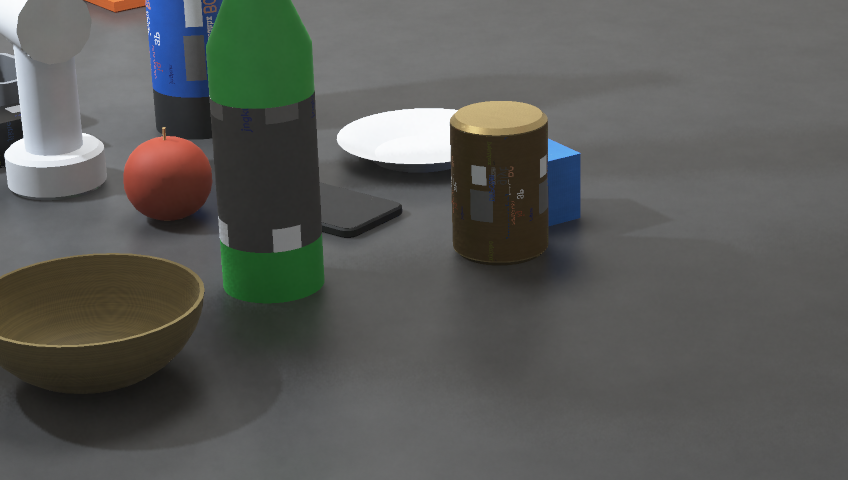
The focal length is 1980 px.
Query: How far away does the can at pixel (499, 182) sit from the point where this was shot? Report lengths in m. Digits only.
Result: 1.47
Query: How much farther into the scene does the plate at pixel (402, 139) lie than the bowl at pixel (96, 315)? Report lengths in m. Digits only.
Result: 0.37
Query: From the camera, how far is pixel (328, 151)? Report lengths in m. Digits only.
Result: 1.76
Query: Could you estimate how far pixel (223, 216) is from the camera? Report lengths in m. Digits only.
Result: 1.44
